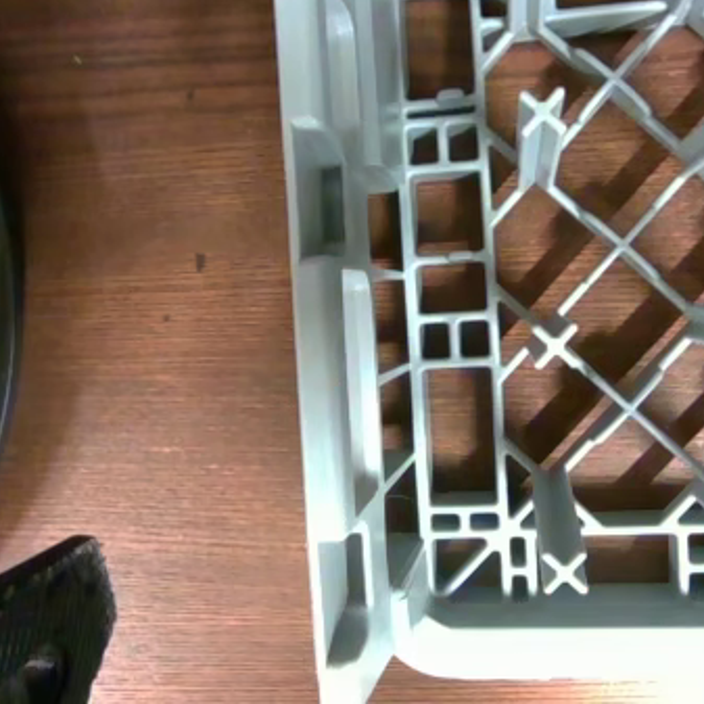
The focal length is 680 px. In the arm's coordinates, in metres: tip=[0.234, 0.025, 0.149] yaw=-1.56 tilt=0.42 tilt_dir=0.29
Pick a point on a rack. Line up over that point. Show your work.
Rack: at (372, 370)
Where the gripper would land: (482, 410)
Error right in the picture ≈ -0.029 m
Error up in the picture ≈ 0.019 m
Picture right, in the arm's axes = (cos(yaw), sin(yaw)) = (cos(-1.56), sin(-1.56)) = (0.011, -1.000)
Picture up, in the arm's axes = (-sin(yaw), cos(yaw)) = (1.000, 0.011)
Move = error right · picture right + error up · picture up = -0.029 · (0.011, -1.000) + 0.019 · (1.000, 0.011) = (0.019, 0.029) m
New position = tip + move = (0.234, 0.025) + (0.019, 0.029) = (0.253, 0.054) m
Length of the move = √(0.019² + 0.029²) = 0.035 m
Lined up to begin with (within 0.02 m)? 0.035 ≥ 0.02, so no
